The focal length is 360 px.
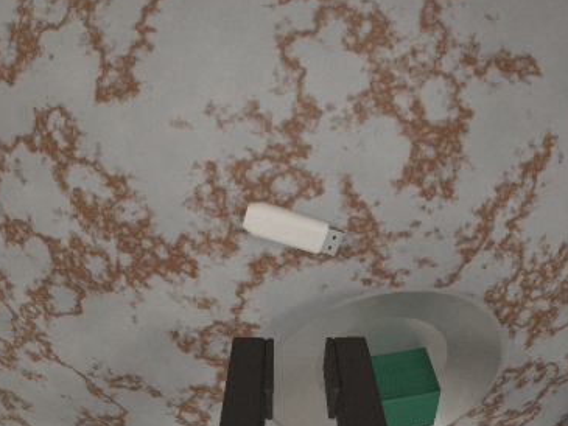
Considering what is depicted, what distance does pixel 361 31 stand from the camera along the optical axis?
0.148 meters

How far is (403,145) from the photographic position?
169 millimetres

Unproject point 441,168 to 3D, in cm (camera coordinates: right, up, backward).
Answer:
(8.0, 2.3, -17.3)

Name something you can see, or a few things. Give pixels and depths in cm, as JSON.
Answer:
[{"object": "cube", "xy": [406, 389], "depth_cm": 18.8}, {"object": "plug", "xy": [291, 229], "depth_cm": 17.8}, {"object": "plate", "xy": [389, 328], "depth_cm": 21.0}]

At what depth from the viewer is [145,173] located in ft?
0.589

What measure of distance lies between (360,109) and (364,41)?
0.033 meters

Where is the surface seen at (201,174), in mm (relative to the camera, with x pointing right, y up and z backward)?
(-41, 19, -179)

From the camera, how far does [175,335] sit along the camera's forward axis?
0.224 meters

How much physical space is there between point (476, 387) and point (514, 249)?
0.347 feet

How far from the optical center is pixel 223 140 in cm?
17.2

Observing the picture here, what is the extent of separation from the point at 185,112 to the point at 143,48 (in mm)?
39

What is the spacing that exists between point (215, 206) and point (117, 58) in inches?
3.62

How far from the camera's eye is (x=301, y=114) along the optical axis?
6.51 inches

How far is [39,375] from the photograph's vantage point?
259 mm

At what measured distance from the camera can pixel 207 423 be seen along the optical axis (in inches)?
10.46
